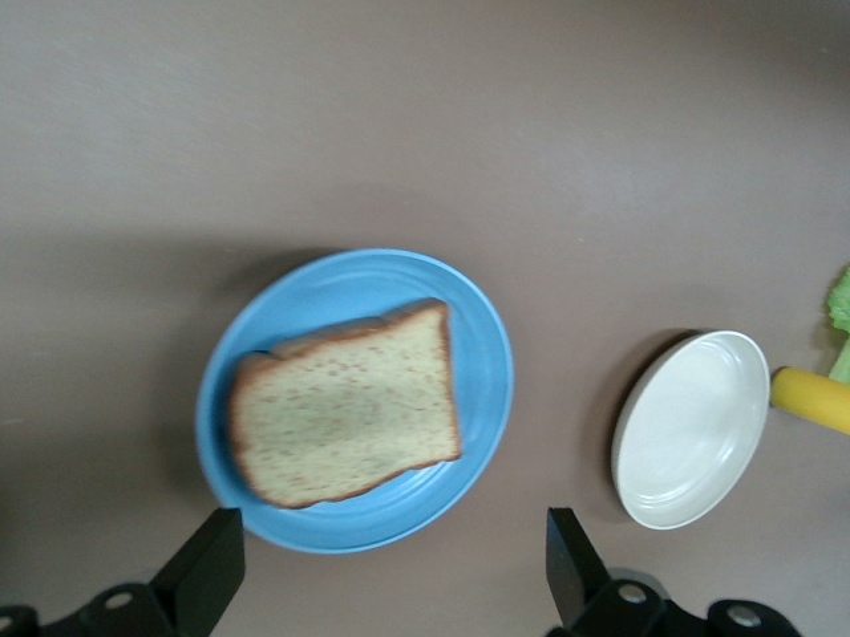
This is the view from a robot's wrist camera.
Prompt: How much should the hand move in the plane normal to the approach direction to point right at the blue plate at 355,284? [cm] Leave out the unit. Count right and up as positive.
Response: [-3.4, 7.3]

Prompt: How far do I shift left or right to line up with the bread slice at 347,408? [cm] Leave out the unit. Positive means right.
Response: -4.0

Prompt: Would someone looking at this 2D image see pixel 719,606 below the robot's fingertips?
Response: yes

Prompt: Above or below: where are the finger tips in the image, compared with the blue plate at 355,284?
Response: below

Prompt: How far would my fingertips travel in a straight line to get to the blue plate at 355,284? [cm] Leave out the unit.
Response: 17.3

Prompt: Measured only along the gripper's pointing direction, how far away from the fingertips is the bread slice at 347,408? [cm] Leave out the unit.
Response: 14.8

